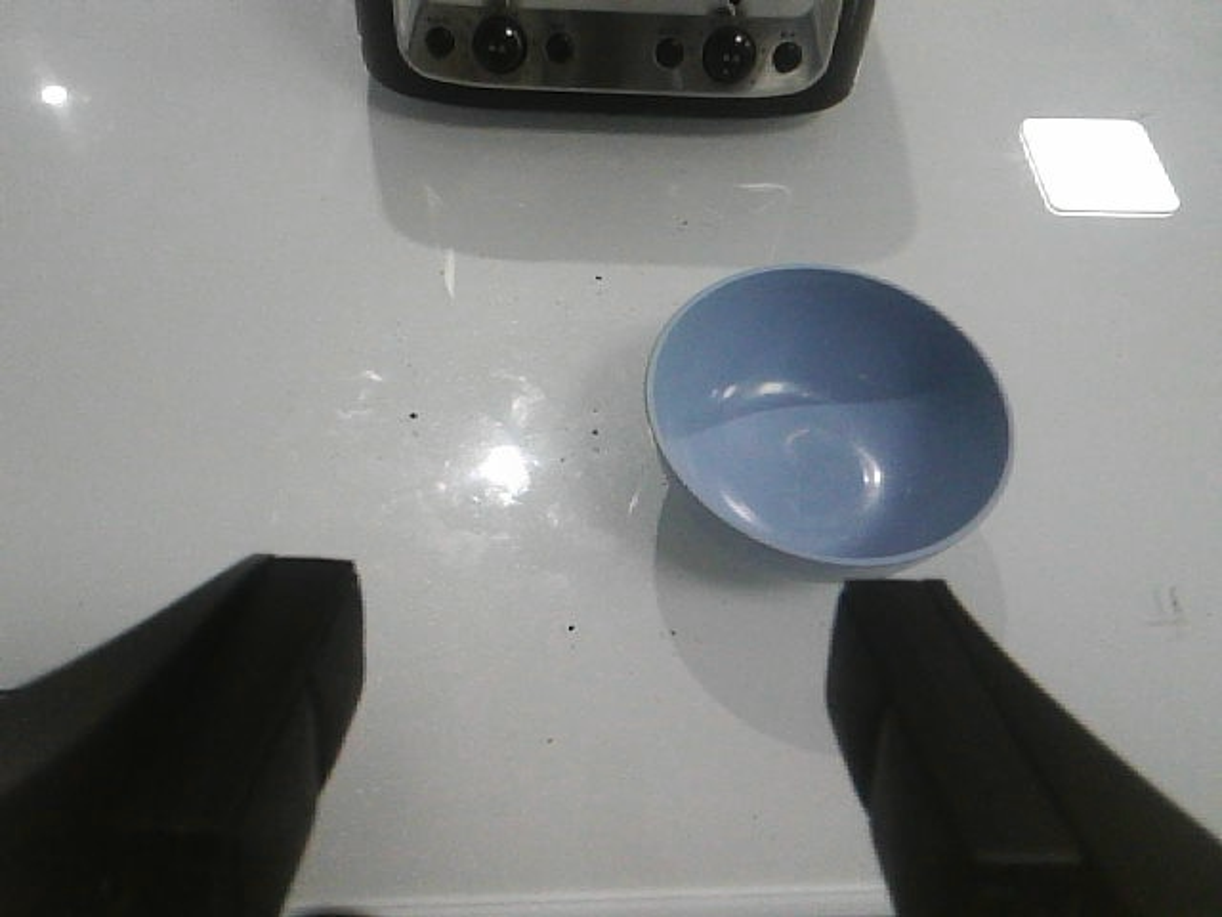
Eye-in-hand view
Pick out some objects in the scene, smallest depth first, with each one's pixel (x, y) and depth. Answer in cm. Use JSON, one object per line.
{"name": "blue bowl", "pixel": [835, 419], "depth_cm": 40.1}
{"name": "silver black kitchen appliance", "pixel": [671, 56], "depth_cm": 47.3}

